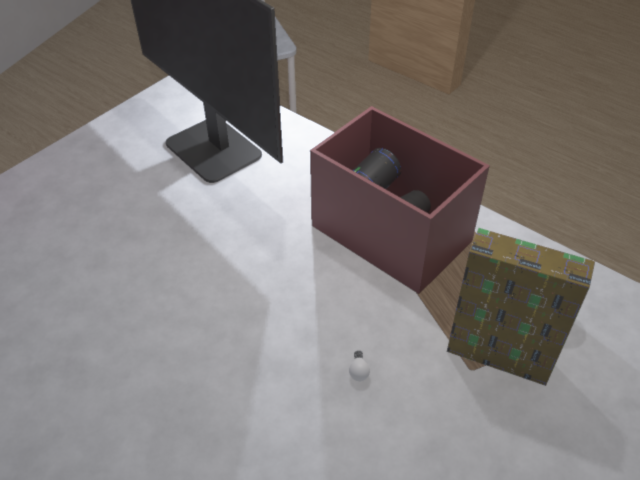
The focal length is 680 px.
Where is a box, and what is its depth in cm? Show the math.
Position in the image: (517, 305)
Edge pixels: (460, 291), (572, 324)
Span in the image = √((572 - 460)² + (324 - 291)²) = 117 px
Actual span ≈ 18.8 cm
Distance = focal length · actual span / span in the image = 680 · 18.8 / 117 = 109.3 cm
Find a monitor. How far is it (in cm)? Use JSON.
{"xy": [220, 75], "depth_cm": 149.0}
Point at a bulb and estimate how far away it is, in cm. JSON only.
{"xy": [359, 367], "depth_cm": 124.1}
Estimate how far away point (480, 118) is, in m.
3.204
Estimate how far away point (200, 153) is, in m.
1.707
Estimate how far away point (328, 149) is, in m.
1.420
